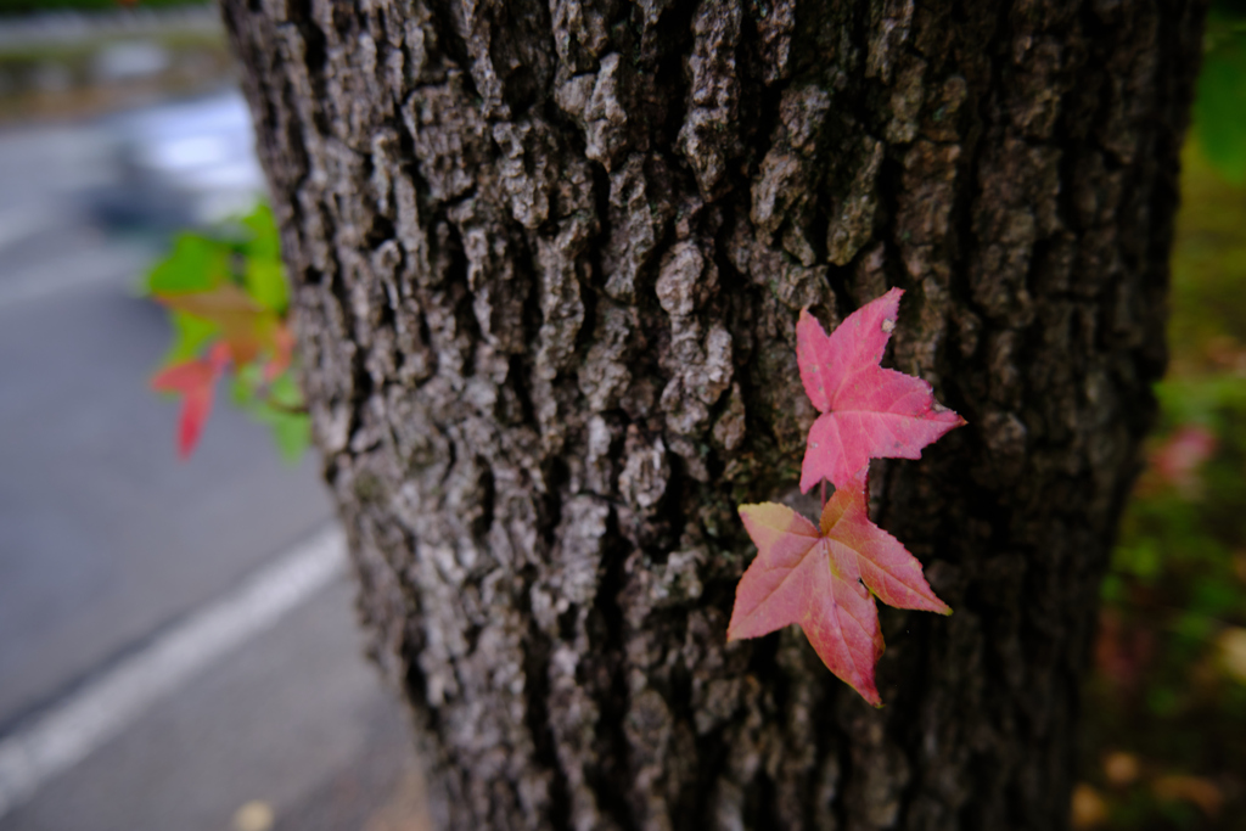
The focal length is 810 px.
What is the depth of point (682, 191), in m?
0.262
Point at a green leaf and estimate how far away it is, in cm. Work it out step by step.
Pixel: (190, 267)
Endpoints: (144, 287), (228, 251)
Size in the image = sqrt((228 - 144)^2 + (287 - 251)^2) = 91 px
Real size: about 4.6 cm
Distance = focal length * real size / size in the image = 810 * 4.6 / 91 = 40.9 cm
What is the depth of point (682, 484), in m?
0.288
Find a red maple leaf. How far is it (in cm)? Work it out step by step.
Pixel: (829, 582)
Endpoints: (741, 517), (950, 612)
Size in the image = sqrt((950 - 741)^2 + (612 - 517)^2) = 230 px
Real size: about 6.8 cm
Distance = focal length * real size / size in the image = 810 * 6.8 / 230 = 23.9 cm
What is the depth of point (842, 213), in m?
0.264
